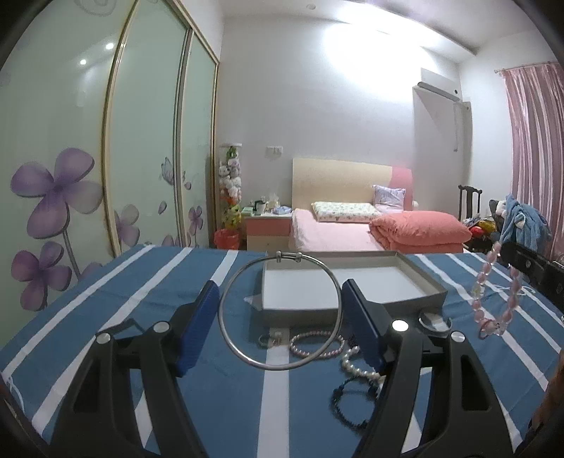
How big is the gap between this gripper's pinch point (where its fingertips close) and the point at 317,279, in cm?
30.7

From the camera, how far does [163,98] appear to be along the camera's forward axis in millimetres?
1112

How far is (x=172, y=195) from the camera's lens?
146.3 centimetres

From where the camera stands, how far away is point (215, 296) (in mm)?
107

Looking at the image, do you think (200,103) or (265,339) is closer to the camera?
(265,339)

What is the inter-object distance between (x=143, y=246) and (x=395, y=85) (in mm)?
2995

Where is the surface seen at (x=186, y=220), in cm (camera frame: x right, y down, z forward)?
(-78.5, -7.6, 167.0)

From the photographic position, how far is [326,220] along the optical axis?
1.957 metres

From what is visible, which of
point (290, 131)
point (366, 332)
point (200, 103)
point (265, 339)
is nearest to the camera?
point (366, 332)

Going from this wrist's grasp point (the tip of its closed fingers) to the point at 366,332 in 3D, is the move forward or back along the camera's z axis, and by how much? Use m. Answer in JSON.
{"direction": "back", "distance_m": 0.057}

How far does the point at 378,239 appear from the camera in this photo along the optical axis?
4.997ft

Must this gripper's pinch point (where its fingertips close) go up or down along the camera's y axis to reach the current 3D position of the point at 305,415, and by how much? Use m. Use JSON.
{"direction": "down", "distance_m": 0.148}

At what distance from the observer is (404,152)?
2238mm

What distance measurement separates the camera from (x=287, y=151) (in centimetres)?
226.7

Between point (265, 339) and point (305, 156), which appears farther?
point (305, 156)

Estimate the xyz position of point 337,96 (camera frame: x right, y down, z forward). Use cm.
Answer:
(63.3, -153.4, 208.5)

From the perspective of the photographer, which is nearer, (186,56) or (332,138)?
(186,56)

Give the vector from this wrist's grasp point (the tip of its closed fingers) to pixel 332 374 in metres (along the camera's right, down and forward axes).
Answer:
(0.059, 0.133, 0.075)

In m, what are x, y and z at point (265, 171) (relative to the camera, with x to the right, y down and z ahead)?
(-0.174, -0.640, 2.326)

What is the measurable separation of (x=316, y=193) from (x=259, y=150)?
2.571ft

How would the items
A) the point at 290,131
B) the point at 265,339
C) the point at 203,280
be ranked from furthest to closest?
the point at 290,131
the point at 203,280
the point at 265,339

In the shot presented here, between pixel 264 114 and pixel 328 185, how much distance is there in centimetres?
106.9

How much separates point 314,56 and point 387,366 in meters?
2.847

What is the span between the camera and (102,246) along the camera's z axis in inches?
27.31

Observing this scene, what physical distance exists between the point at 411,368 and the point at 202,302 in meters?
0.086

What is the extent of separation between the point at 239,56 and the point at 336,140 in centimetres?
156.4

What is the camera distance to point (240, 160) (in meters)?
2.291
